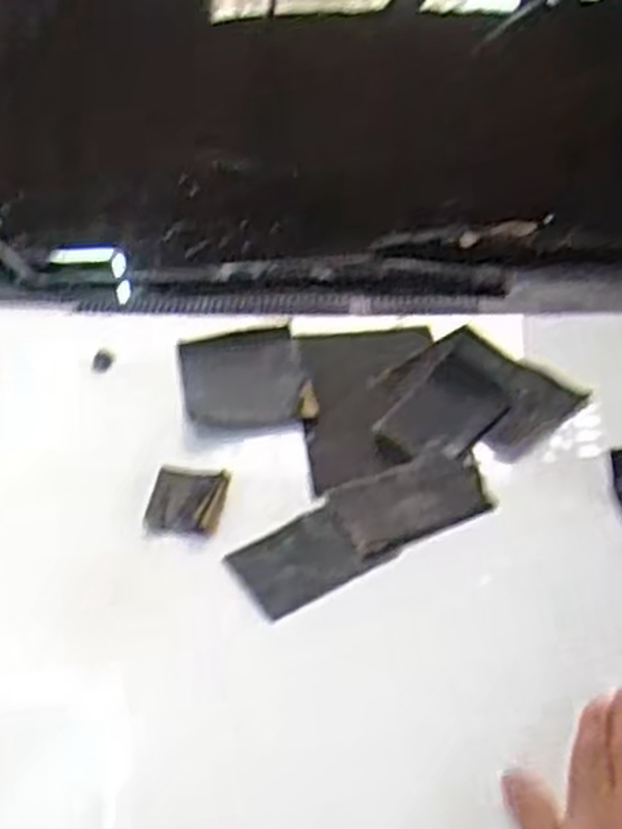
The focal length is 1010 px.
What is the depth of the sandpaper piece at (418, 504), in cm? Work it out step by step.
Edge pixels: (340, 526), (480, 475)
Real span ≈ 11.8 cm
Apparent span = √((480 - 340)² + (526 - 475)²) = 149 px
Depth = focal length × real span / apparent span = 1010 × 11.8 / 149 = 80.0 cm
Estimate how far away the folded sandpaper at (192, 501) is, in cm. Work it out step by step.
Edge pixels: (148, 501), (225, 501)
Real span ≈ 6.3 cm
Apparent span = 225 - 148 = 77 px
Depth = focal length × real span / apparent span = 1010 × 6.3 / 77 = 82.6 cm
